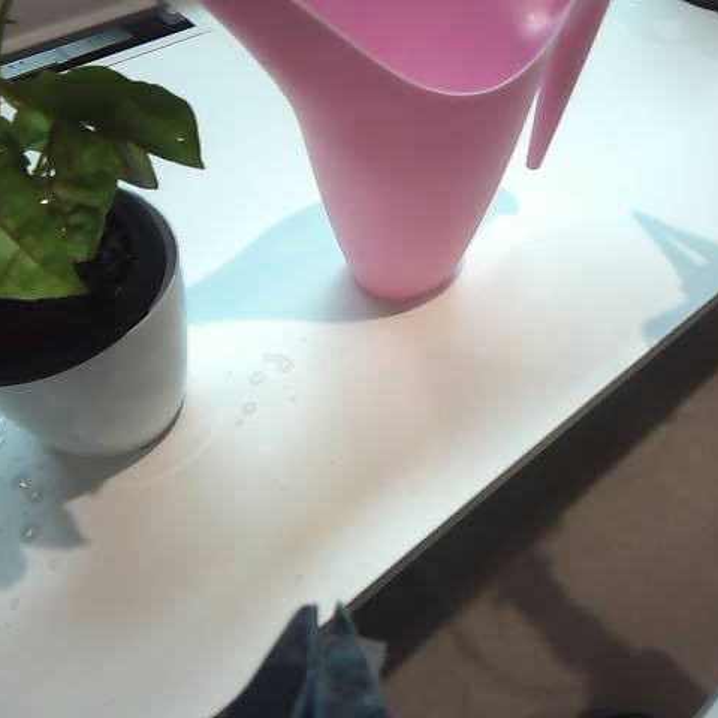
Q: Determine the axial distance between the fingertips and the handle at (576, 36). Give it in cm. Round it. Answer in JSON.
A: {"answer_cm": 38}
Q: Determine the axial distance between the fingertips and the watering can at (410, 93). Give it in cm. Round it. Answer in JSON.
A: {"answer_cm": 27}
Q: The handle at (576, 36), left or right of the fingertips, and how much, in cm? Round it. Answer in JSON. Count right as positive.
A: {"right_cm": 11}
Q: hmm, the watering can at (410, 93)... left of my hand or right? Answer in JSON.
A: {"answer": "right"}
